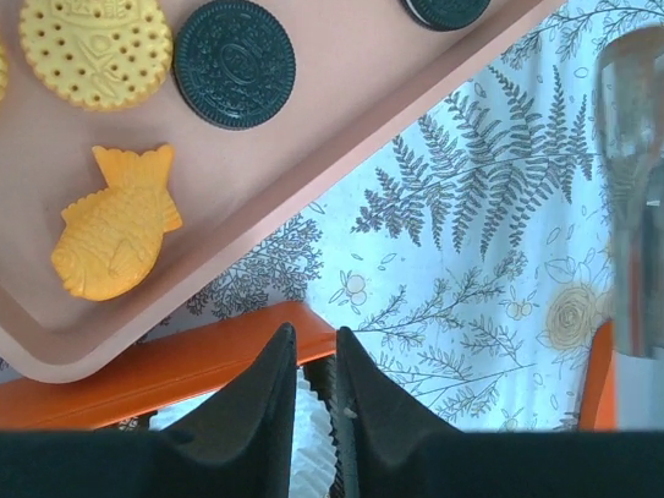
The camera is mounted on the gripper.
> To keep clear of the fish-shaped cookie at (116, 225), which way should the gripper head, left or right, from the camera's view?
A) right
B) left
A
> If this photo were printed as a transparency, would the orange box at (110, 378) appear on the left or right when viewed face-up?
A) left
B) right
A
